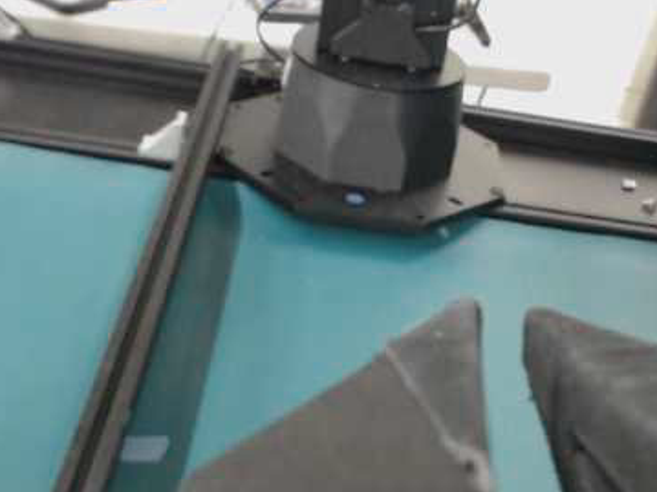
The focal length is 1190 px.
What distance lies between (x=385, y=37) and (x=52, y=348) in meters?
0.290

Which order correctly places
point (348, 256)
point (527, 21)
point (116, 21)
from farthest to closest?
point (527, 21) > point (116, 21) > point (348, 256)

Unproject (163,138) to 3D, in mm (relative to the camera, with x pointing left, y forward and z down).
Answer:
(117, 861, -77)

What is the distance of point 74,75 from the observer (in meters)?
0.954

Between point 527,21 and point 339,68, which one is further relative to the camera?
point 527,21

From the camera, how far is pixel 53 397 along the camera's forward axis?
0.597 m

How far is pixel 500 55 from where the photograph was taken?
1205 millimetres

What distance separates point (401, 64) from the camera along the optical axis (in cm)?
77.7

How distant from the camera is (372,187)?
80.9 cm

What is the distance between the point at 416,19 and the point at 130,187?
0.218 meters

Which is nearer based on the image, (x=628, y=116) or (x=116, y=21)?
(x=116, y=21)

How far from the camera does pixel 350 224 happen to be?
785mm

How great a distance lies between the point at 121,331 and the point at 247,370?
0.078 m

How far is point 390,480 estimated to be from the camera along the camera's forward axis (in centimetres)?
8.6

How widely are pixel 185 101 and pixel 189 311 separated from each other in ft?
0.997

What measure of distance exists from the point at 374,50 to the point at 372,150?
6.8 centimetres

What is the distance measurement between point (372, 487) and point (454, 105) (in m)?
0.740

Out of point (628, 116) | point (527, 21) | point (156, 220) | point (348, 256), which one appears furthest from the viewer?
point (628, 116)

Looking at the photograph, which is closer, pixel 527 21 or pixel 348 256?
pixel 348 256

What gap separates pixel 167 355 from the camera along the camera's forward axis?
64.1 centimetres

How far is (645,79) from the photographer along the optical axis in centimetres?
235.4

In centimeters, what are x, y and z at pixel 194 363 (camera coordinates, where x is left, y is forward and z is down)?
(7.1, 63.9, 6.3)

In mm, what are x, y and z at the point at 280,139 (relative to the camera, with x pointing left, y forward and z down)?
(33, 841, -74)
